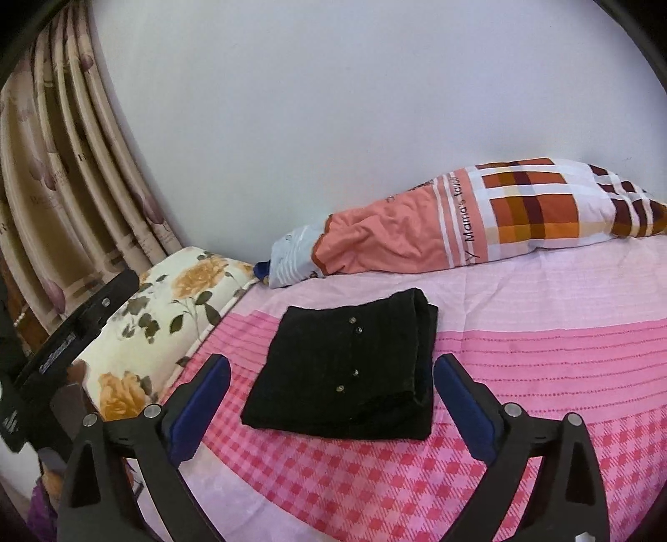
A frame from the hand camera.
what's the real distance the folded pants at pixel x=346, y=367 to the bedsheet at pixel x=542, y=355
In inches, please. 9.9 in.
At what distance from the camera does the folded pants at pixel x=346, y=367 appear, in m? 0.312 m.
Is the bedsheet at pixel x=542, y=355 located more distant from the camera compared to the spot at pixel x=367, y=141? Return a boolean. False
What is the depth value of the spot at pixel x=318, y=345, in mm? 363 mm.
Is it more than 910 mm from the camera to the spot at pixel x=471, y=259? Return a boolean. False
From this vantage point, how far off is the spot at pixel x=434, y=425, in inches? 9.2 in.
